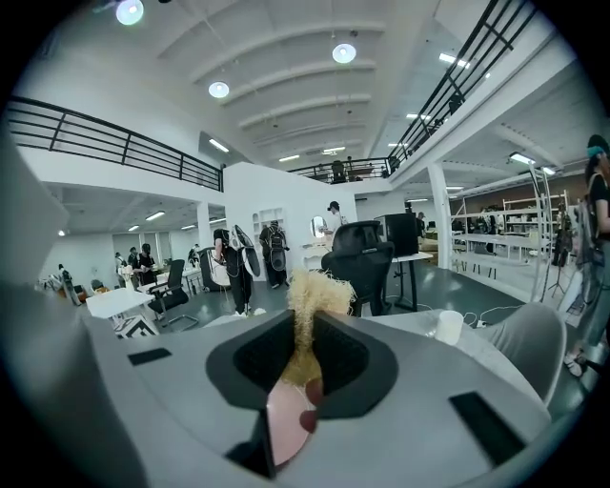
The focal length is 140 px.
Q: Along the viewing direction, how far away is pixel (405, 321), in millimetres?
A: 473 millimetres.
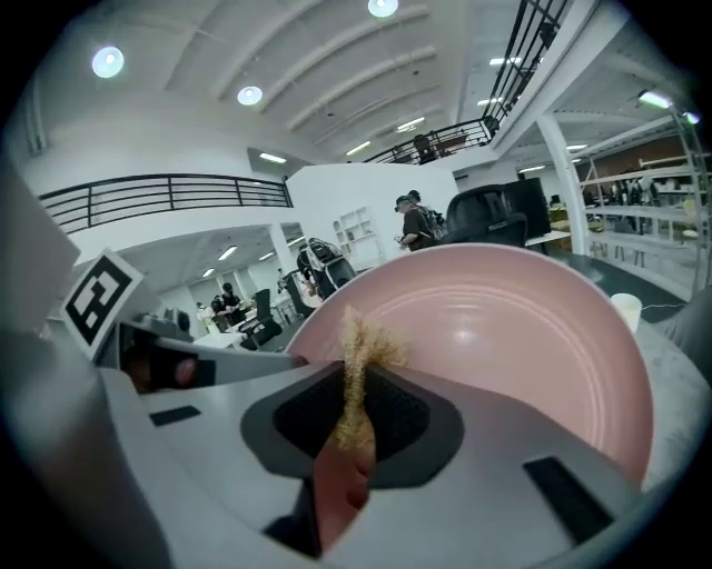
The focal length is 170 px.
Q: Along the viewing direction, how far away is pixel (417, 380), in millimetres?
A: 73 millimetres.
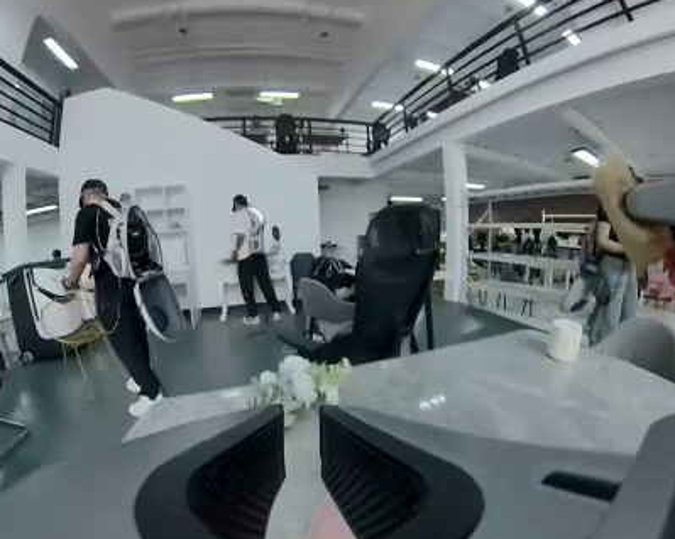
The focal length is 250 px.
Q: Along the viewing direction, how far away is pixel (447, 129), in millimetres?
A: 3411 millimetres.
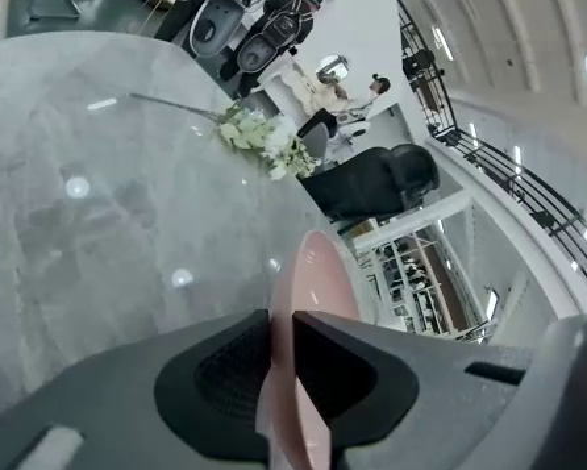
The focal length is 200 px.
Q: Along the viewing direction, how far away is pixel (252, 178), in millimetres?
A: 356 millimetres.
